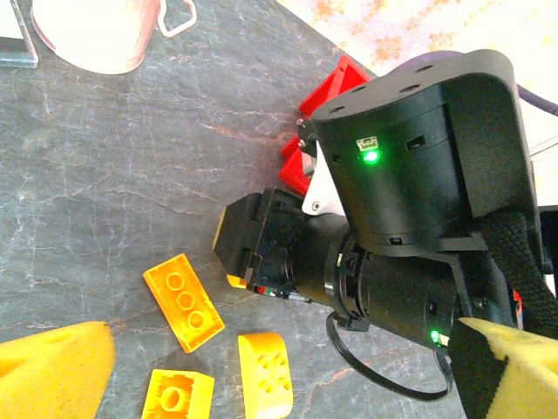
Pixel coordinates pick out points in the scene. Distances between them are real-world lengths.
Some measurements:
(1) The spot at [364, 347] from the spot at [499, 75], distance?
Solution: 30.1 centimeters
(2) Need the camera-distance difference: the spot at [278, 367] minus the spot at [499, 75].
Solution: 15.6 centimeters
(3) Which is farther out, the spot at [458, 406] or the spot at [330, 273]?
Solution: the spot at [458, 406]
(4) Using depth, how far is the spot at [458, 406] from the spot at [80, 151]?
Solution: 46.3 centimeters
